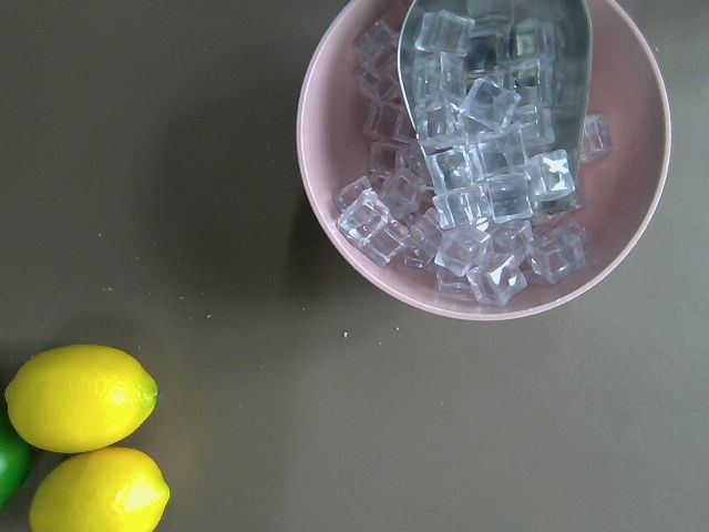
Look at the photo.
From the camera, how far is the surface at (41,101) (cm)?
=> About 36.7 centimeters
How far off is the surface at (265,142) from the surface at (152,154) (cm)?
=> About 8.1 centimeters
Is the surface at (433,51) more than 60 centimeters from where the picture was taken?
=> No
How far is the surface at (265,142) from where the picture was taken (cm)?
=> About 36.6 centimeters
